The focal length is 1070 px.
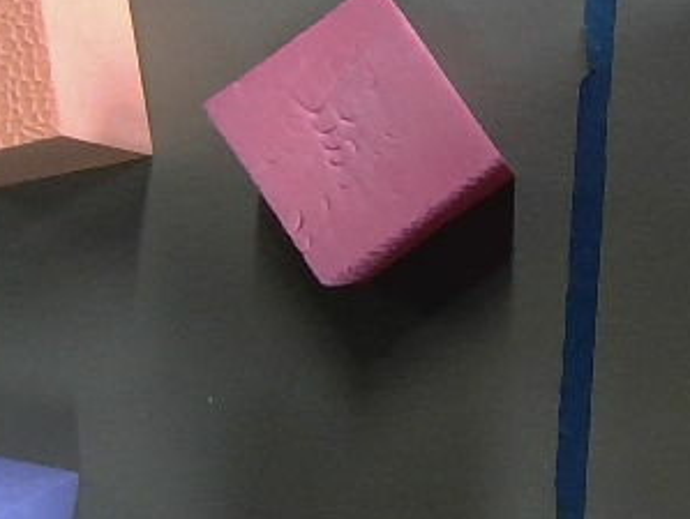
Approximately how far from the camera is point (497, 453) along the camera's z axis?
0.342 meters

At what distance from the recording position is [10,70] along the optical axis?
311 millimetres

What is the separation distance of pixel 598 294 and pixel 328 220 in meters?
0.096

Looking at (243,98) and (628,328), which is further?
(628,328)

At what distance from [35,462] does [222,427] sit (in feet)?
0.214

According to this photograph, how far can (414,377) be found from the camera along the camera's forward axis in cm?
34.8

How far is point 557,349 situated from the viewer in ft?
1.106

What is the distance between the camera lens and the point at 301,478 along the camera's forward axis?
35.7 centimetres

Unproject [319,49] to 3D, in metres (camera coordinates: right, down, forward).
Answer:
(-0.007, -0.058, 0.293)

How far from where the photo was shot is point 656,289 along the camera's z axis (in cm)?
32.9

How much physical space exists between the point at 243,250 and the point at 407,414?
0.076m

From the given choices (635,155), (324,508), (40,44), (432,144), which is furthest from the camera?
(324,508)

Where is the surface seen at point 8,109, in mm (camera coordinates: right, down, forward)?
(-93, -42, 311)

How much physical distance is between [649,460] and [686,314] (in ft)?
0.155

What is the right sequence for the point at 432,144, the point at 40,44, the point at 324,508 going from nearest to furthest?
the point at 432,144 → the point at 40,44 → the point at 324,508

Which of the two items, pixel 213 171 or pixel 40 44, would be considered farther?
pixel 213 171

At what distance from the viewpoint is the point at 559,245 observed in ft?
1.103

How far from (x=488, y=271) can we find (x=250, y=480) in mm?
104

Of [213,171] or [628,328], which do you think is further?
[213,171]

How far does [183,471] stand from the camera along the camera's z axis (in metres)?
0.366

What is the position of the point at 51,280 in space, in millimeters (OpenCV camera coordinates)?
(-97, 6, 375)

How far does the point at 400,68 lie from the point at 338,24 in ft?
0.070

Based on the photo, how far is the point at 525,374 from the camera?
33.9cm
